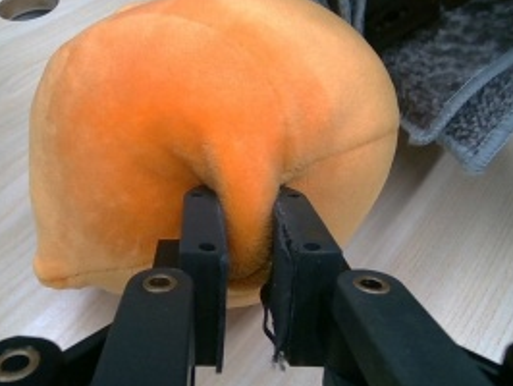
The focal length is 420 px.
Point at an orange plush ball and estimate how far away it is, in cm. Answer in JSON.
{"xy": [203, 120], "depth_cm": 9.1}
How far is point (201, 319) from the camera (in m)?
0.079
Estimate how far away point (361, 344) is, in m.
0.062
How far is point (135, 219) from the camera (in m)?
0.108
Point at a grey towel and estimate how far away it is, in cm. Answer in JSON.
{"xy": [463, 74], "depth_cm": 15.2}
